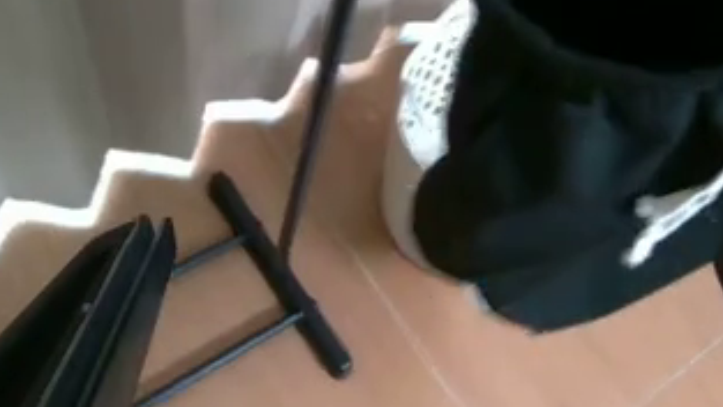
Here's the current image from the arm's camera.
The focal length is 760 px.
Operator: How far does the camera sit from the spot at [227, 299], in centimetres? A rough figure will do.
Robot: About 127 centimetres.
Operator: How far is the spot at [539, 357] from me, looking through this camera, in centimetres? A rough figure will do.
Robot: About 131 centimetres.
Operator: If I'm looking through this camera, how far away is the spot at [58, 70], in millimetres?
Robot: About 1050 millimetres.
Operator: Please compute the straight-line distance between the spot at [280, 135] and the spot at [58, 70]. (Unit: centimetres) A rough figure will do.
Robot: About 49 centimetres.
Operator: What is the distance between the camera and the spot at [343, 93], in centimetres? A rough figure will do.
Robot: About 154 centimetres.
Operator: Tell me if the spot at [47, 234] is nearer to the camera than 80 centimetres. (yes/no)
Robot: No.
